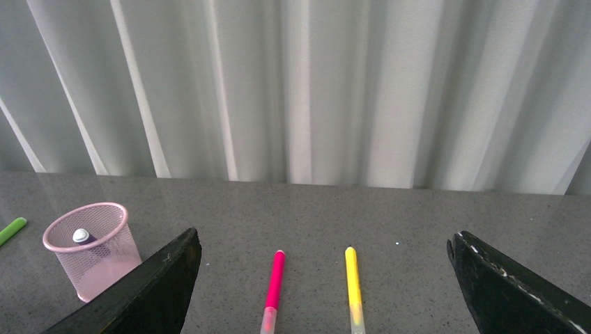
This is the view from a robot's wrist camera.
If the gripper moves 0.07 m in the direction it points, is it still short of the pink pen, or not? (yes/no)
yes

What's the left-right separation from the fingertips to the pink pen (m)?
0.037 m left

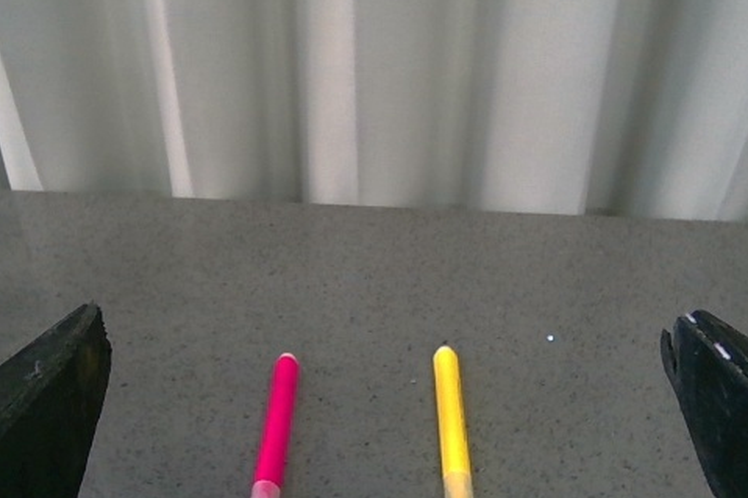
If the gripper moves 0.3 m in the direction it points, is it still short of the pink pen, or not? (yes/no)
no

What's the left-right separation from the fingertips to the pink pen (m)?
0.037 m left

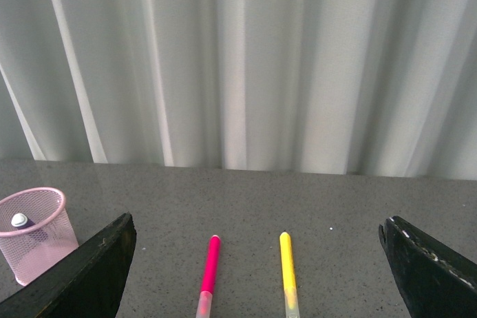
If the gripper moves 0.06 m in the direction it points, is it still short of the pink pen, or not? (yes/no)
yes

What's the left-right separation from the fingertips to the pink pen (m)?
0.035 m left

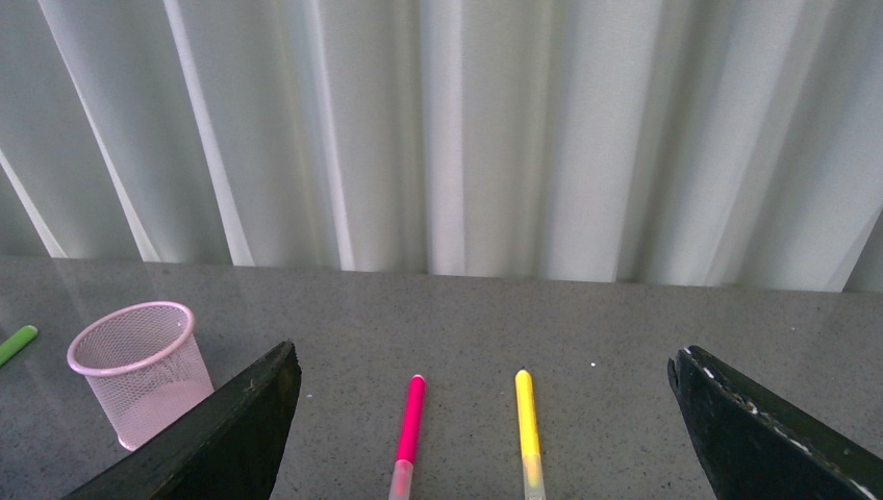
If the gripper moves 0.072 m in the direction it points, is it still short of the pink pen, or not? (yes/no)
yes

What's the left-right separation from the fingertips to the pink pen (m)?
0.036 m left

